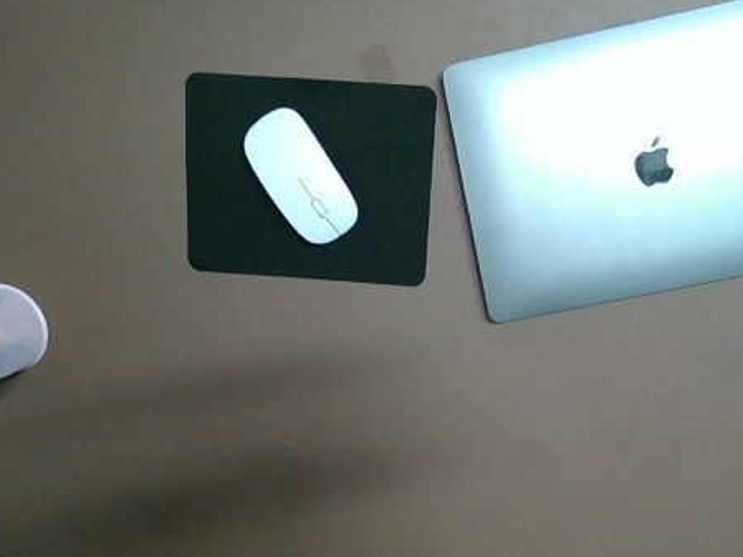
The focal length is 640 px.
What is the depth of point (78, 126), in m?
0.532
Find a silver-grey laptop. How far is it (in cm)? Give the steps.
Pixel: (659, 154)
Edges: (635, 25), (687, 284)
Apparent size = √((687 - 635)² + (284 - 25)²) = 264 px
Physical size ≈ 20.9 cm
Depth = focal length × physical size / apparent size = 640 × 20.9 / 264 = 50.7 cm
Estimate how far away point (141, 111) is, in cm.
52.7
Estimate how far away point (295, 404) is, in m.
0.579
